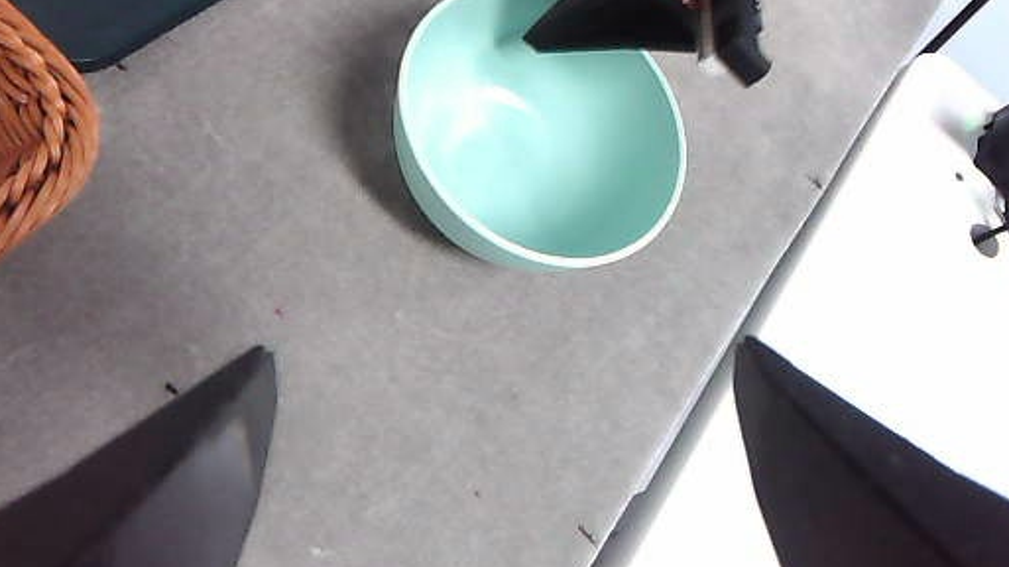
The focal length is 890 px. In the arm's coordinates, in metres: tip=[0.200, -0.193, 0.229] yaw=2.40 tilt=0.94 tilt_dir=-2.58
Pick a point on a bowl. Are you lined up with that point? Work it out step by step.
Bowl: at (535, 130)
Going straight down, the gripper lands at: (298, 550)
Offset right in the picture: about 0.083 m
Offset up in the picture: about 0.173 m
Picture right, in the arm's axes = (cos(yaw), sin(yaw)) = (cos(2.40), sin(2.40)) = (-0.737, 0.675)
Picture up, in the arm's axes = (-sin(yaw), cos(yaw)) = (-0.675, -0.737)
Move = offset right * picture right + offset up * picture up = 0.083 * (-0.737, 0.675) + 0.173 * (-0.675, -0.737) = (-0.178, -0.071) m
Target = tip + move = (0.200, -0.193) + (-0.178, -0.071) = (0.022, -0.264) m
Distance to move = sqrt((-0.178)^2 + (-0.071)^2) = 0.192 m
Lined up (within 0.02 m)? 0.192 >= 0.02, so no
